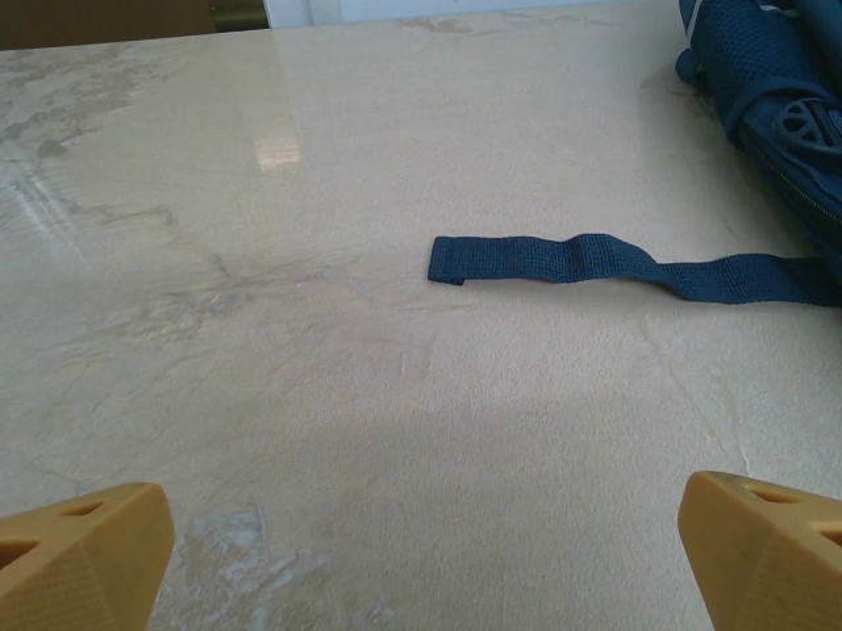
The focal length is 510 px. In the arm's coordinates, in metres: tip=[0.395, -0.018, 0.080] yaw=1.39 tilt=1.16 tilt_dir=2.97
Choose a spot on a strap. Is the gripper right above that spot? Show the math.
Strap: pixel (741, 279)
Spot straight below the gripper: (426, 582)
Offset right in the image ~ 0.129 m
Offset up in the image ~ 0.108 m
Image right, in the arm's axes = (cos(yaw), sin(yaw)) = (cos(1.39), sin(1.39)) = (0.180, 0.984)
Image up, in the arm's axes = (-sin(yaw), cos(yaw)) = (-0.984, 0.180)
Move = offset right * image right + offset up * image up = 0.129 * (0.180, 0.984) + 0.108 * (-0.984, 0.180) = (-0.083, 0.146) m
New position = tip + move = (0.395, -0.018) + (-0.083, 0.146) = (0.312, 0.128) m
Length of the move = sqrt((-0.083)**2 + 0.146**2) = 0.168 m
Lined up (within 0.02 m)? 0.168 >= 0.02, so no
